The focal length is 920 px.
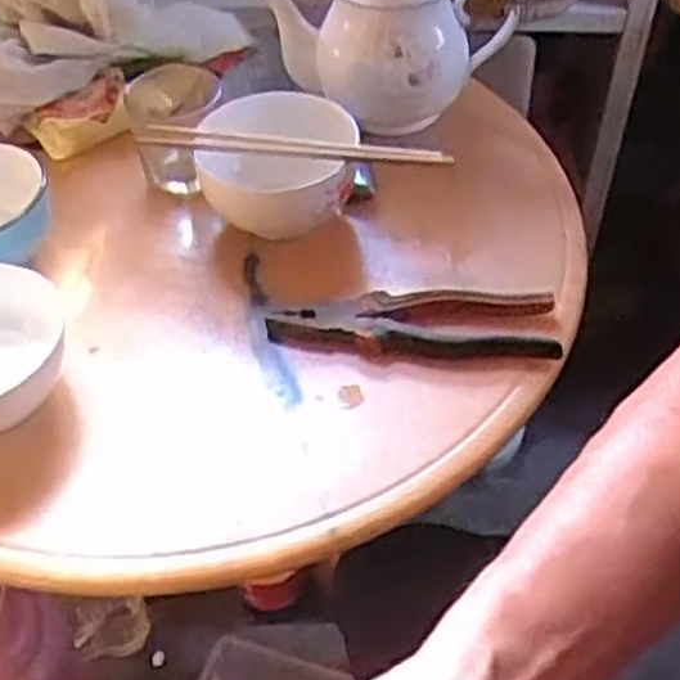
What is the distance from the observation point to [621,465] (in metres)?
0.36

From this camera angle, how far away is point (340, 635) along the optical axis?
1.04 m

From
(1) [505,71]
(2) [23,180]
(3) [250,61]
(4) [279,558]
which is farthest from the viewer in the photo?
(1) [505,71]

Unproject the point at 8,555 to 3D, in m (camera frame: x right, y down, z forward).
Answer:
(-0.193, 0.126, 0.536)

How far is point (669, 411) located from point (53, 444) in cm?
38.0

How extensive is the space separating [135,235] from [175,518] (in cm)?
25.5

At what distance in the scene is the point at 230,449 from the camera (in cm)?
57.9

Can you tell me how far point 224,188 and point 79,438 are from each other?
0.20m

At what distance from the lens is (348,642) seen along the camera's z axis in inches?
41.05

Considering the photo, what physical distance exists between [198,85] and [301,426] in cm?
36.8

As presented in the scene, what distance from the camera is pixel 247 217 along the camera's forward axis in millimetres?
673

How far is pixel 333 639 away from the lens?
1.03 m

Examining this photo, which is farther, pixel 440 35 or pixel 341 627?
pixel 341 627

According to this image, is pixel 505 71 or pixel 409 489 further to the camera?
pixel 505 71

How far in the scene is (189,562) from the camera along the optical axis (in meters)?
0.54

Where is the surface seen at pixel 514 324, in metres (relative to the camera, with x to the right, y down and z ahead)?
(0.118, -0.011, 0.632)

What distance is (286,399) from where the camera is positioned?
60.3 cm

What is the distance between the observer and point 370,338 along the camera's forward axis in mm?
623

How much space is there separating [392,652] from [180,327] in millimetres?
559

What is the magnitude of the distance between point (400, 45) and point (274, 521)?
377 mm

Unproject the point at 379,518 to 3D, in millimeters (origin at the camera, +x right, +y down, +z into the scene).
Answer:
(23, 105, 557)

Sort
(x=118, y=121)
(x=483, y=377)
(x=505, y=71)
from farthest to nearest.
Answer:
(x=505, y=71) → (x=118, y=121) → (x=483, y=377)
